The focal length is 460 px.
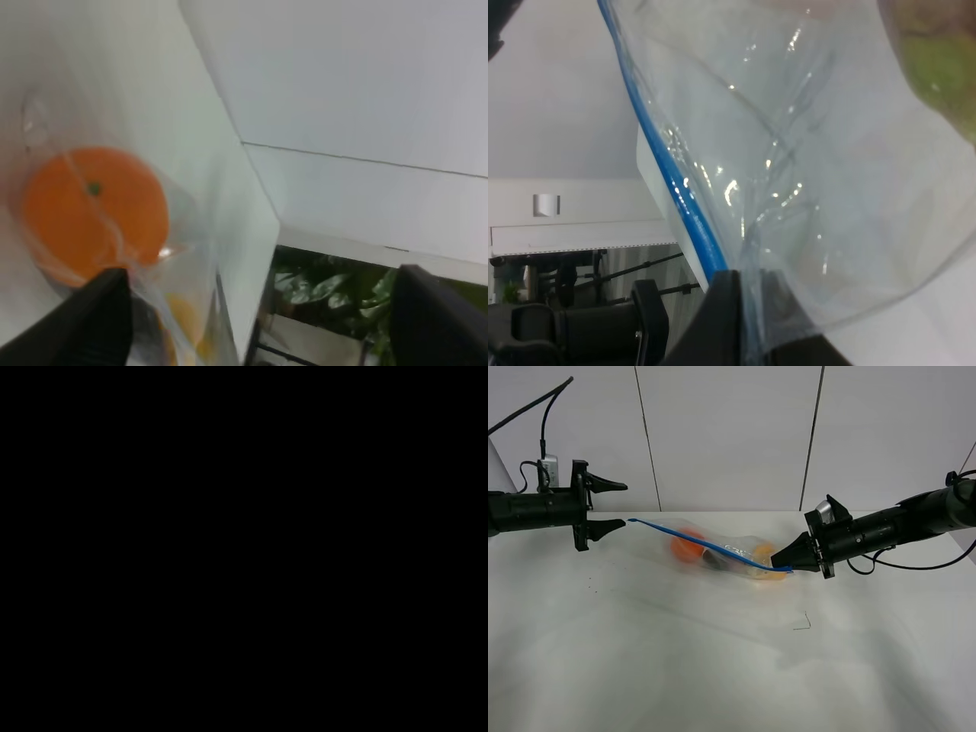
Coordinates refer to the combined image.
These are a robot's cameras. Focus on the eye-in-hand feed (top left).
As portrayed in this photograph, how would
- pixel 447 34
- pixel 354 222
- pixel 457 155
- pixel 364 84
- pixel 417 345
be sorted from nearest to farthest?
pixel 417 345 → pixel 447 34 → pixel 364 84 → pixel 457 155 → pixel 354 222

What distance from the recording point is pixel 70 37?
0.656ft

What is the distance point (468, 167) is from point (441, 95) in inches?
6.24

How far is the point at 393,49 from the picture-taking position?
1.197 ft

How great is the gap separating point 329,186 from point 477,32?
360 mm

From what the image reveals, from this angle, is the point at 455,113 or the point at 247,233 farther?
the point at 247,233

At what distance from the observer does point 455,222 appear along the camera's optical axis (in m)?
0.719

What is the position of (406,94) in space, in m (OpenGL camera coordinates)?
(0.143, 0.082, -0.420)

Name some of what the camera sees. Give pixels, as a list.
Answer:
- orange fruit (91, 212)

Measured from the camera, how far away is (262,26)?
365 mm

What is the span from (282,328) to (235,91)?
180.7cm

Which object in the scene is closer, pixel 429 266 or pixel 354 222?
pixel 354 222

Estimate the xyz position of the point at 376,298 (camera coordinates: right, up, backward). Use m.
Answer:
(0.396, -0.347, -1.430)

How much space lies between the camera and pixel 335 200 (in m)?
0.721

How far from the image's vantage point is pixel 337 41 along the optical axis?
36.8cm

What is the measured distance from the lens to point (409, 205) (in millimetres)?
684

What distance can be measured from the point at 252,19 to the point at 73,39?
0.186 m

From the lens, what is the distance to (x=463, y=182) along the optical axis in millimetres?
573
